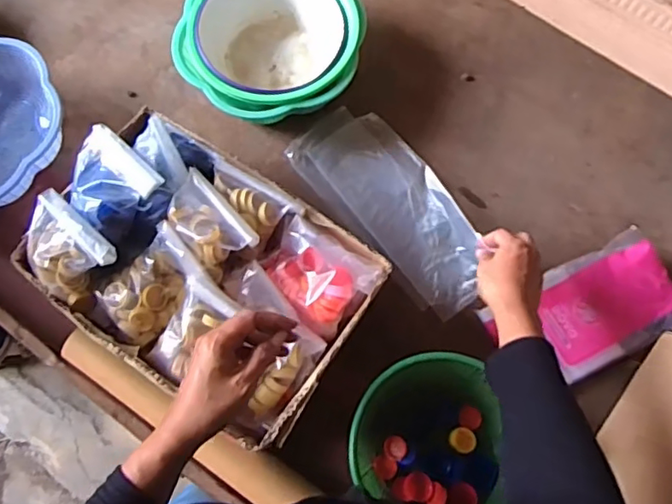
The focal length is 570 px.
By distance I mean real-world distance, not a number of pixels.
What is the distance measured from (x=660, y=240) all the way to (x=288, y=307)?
0.517 m

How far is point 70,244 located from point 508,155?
587 millimetres

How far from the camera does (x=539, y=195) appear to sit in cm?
81.6

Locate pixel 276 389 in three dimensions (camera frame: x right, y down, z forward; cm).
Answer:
(-6.8, 15.3, 64.0)

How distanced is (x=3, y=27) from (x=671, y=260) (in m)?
1.027

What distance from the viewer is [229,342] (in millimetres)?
486

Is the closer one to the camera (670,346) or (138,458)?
(138,458)

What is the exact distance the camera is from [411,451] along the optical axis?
69.8cm

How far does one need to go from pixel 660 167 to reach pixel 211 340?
2.251ft

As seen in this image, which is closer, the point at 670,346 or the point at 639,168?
the point at 670,346

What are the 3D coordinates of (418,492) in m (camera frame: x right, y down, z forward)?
(0.093, 0.276, 0.685)

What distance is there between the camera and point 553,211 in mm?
814

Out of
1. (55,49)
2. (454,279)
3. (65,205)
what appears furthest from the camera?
(55,49)

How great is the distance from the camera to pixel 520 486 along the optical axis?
49.5 cm

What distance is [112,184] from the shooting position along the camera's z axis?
24.28 inches

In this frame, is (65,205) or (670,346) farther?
(670,346)

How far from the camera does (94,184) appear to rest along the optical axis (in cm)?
61.7

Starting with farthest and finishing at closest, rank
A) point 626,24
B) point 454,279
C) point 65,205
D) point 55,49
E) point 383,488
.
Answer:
1. point 55,49
2. point 454,279
3. point 383,488
4. point 65,205
5. point 626,24

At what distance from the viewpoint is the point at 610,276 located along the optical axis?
2.514ft

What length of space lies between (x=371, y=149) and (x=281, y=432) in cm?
41.3

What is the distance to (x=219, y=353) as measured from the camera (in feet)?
1.570

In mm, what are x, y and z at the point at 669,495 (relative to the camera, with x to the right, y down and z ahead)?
(321, 236, 599)

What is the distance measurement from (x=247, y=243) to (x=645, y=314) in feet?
1.677
